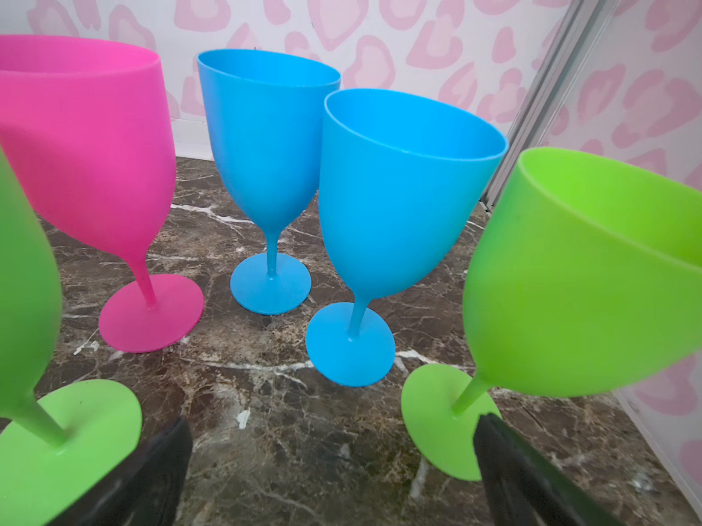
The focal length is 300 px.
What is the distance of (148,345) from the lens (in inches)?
8.07

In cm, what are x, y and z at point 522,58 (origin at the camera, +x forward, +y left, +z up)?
(41.7, -23.0, 26.0)

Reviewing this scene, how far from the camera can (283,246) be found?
1.029 ft

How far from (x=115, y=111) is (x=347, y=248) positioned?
0.382 feet

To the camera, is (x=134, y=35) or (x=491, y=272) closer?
(x=491, y=272)

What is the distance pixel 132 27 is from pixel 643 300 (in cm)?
53.5

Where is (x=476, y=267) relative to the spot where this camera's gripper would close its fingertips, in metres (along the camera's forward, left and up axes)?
(0.045, -0.064, 0.049)

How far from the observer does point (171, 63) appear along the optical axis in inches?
15.08

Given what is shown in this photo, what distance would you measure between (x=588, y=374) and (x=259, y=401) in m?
0.178

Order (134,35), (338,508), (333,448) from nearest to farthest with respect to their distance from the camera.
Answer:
1. (338,508)
2. (333,448)
3. (134,35)

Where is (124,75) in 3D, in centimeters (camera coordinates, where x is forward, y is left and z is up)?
(11.8, 9.6, 7.4)

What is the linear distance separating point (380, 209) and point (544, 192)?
0.182 ft

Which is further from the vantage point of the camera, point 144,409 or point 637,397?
point 637,397

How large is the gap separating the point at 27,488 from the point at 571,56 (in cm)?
63.0

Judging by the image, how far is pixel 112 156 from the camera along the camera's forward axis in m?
0.127

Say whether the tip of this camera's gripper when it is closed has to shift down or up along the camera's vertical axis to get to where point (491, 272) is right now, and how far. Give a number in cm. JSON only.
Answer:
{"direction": "up", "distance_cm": 4.7}

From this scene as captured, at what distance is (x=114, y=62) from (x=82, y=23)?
13.01 inches

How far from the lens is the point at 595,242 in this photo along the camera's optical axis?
0.090 meters

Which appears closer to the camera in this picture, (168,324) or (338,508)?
(338,508)

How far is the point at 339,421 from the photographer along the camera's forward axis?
0.648 feet

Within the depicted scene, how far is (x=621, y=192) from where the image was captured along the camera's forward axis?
14.3 centimetres

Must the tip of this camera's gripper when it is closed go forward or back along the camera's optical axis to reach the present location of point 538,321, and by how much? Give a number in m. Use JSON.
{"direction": "forward", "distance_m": 0.018}

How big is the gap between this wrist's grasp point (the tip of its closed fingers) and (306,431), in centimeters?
11.1

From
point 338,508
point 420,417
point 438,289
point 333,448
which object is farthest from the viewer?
point 438,289

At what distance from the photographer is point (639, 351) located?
0.099m

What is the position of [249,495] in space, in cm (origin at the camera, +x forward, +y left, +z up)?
(16.0, 5.7, -12.1)

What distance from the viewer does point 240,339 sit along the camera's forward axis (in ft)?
0.743
